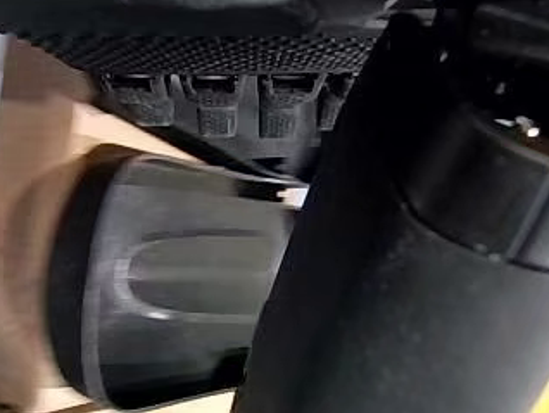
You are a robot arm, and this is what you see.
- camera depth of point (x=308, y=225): 8 centimeters
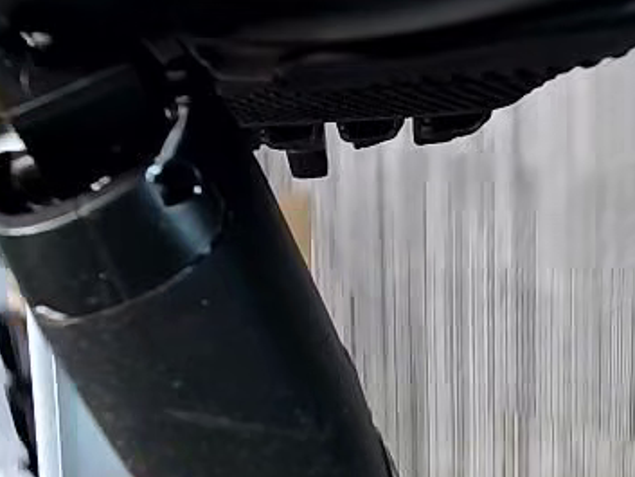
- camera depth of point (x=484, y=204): 78 centimeters
